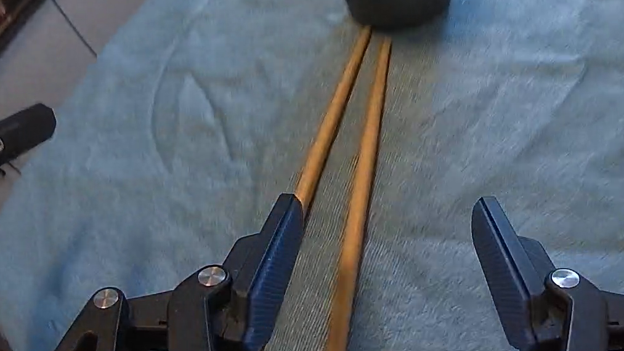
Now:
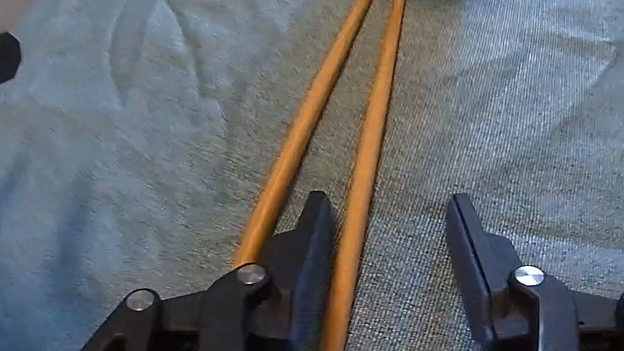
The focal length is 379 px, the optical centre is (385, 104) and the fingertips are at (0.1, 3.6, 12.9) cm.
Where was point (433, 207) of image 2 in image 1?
[416, 230]
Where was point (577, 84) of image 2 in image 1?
[544, 106]
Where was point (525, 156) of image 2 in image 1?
[492, 179]
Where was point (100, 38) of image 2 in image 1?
[141, 116]
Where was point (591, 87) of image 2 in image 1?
[558, 107]
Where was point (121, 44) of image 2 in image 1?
[159, 119]
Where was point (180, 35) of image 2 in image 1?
[208, 108]
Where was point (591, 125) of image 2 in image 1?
[557, 143]
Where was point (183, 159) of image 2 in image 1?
[220, 210]
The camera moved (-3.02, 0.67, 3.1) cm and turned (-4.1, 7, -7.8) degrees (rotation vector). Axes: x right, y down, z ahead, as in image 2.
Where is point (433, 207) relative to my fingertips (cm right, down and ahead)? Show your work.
Match in image 1: (416, 230)
Lens distortion: small
Corrected for the turn = (416, 230) rotated by (4.1, -7, 7.8) degrees = (354, 200)
Parallax in x = 354 − 433 = -79 px
Pixels from centre = 354 − 385 = -31 px
Depth = (focal length × move right − pixels from centre × move ahead) ÷ parallax = (379 × (-3.02) − (-31) × 3.1) ÷ (-79) = (-1144.58 − (-96.1)) ÷ (-79) = -1048.48 ÷ (-79) = 13.3 cm
Right of the camera = (x − centre x) × depth ÷ focal length = (433 − 385) × 13.3 ÷ 379 = 1.7 cm
Down from the camera = (y − centre y) × depth ÷ focal length = (207 − 104) × 13.3 ÷ 379 = 3.6 cm
Offset = (right, down, depth) − fingertips = (1.7, 3.6, 13.3) − (0.1, 3.6, 12.9) = (1.6, 0.0, 0.4) cm
Would closing now pinch that exact spot? yes
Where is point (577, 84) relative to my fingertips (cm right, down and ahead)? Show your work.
Match in image 1: (544, 106)
Lens distortion: too large to triangulate
Estimated depth ≈ 15.9 cm
Right of the camera ≈ 8.9 cm
Down from the camera ≈ -0.9 cm
Offset = (right, down, depth) − fingertips = (8.9, -0.9, 15.9) − (0.1, 3.6, 12.9) = (8.8, -4.5, 3.0) cm
Would closing now pinch that exact spot? no
